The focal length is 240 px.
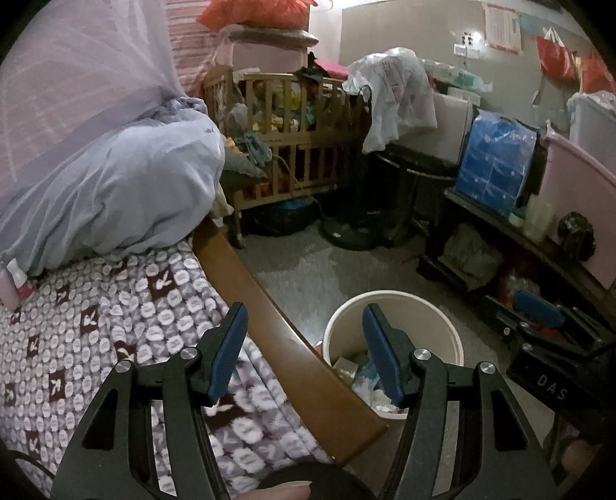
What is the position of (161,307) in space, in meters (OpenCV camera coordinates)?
(-0.216, 0.084, 0.304)

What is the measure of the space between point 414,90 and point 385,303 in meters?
0.898

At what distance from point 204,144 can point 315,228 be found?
3.259ft

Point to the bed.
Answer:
(96, 327)

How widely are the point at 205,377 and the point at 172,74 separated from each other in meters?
0.720

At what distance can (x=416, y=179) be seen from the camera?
3.673 ft

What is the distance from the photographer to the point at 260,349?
27.1 centimetres

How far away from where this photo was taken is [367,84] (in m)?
0.770

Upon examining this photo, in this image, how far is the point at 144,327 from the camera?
27.4 cm

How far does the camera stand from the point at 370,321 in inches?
4.13

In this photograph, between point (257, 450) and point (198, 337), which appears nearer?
point (257, 450)

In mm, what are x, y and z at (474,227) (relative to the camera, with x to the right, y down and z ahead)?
(721, -102, 821)

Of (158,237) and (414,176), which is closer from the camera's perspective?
(158,237)

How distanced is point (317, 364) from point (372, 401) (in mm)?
259

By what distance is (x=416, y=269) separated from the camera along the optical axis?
110.2 centimetres

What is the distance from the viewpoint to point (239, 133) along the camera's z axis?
87.0cm

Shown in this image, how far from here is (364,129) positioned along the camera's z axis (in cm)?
120.7

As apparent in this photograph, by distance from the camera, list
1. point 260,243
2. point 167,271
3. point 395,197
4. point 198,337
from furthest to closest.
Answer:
point 395,197 → point 260,243 → point 167,271 → point 198,337
